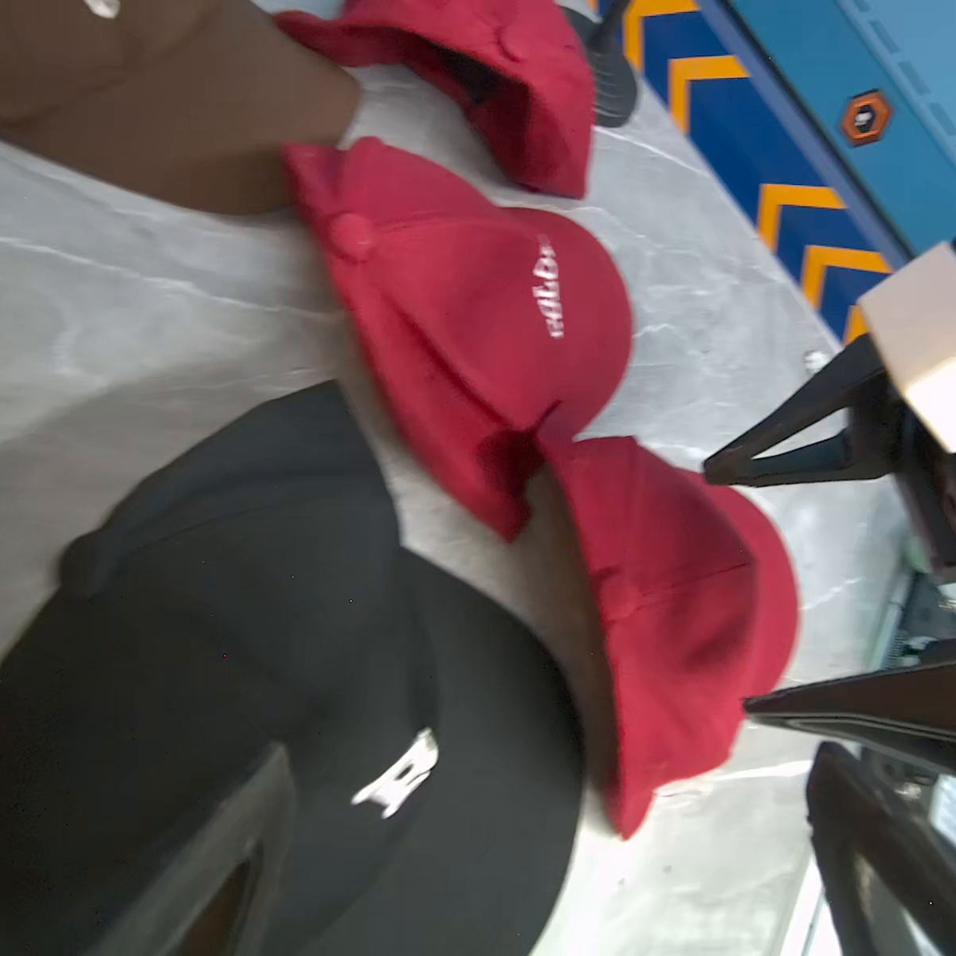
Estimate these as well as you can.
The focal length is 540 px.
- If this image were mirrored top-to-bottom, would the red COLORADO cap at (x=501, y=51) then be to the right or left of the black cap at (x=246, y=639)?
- right
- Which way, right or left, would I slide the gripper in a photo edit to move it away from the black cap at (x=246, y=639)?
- right
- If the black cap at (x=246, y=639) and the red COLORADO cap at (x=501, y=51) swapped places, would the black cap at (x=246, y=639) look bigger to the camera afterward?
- no
